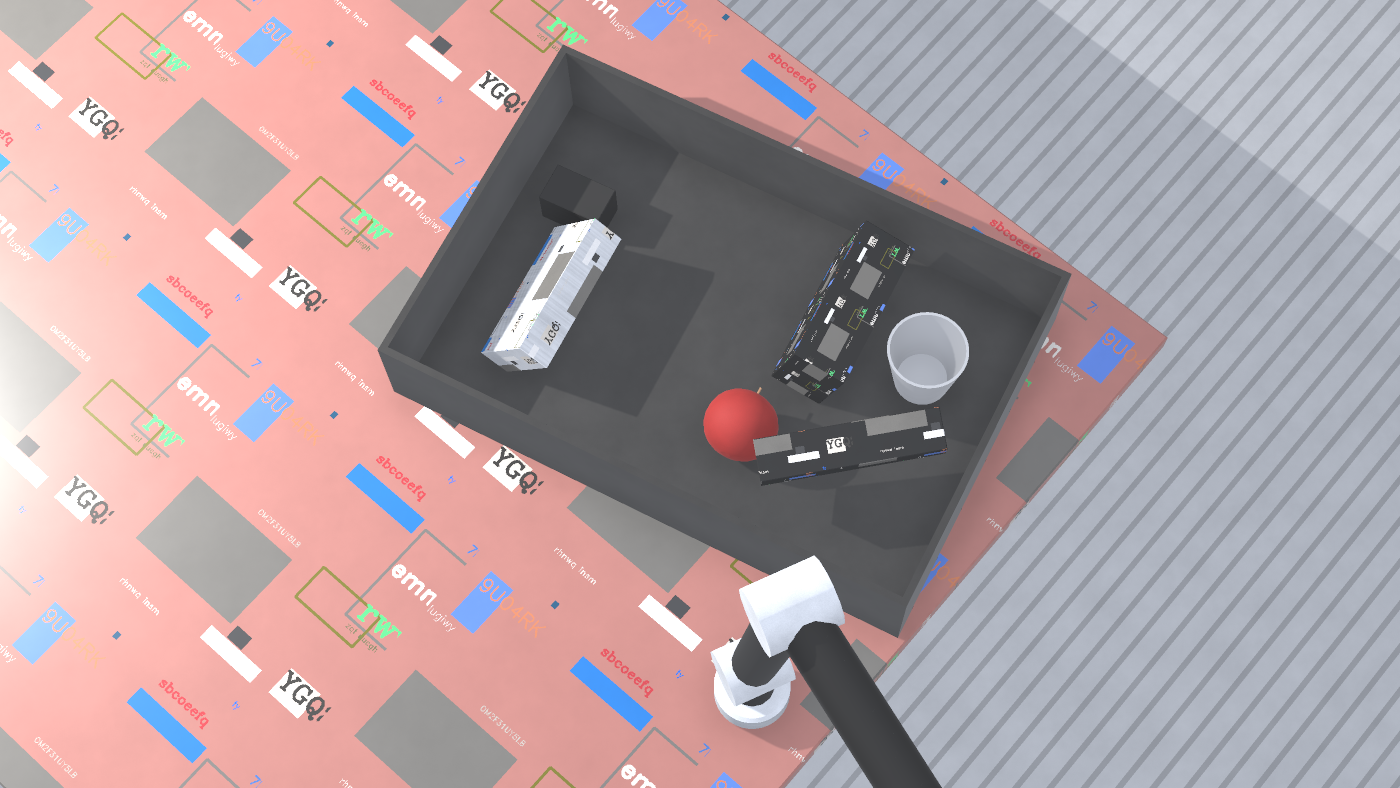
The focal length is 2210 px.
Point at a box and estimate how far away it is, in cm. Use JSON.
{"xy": [551, 296], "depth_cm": 230.8}
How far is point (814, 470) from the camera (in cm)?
223.8
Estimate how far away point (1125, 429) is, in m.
3.023
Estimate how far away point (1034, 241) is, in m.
2.432
